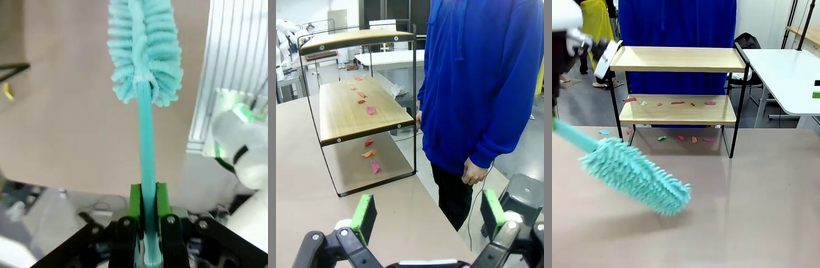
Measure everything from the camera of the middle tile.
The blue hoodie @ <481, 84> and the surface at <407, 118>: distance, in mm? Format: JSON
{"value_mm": 219}
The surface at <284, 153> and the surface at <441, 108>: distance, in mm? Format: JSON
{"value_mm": 551}
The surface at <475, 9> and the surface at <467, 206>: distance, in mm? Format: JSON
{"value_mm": 812}
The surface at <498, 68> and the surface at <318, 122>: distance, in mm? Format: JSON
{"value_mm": 686}
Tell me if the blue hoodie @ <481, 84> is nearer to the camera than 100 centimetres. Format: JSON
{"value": true}
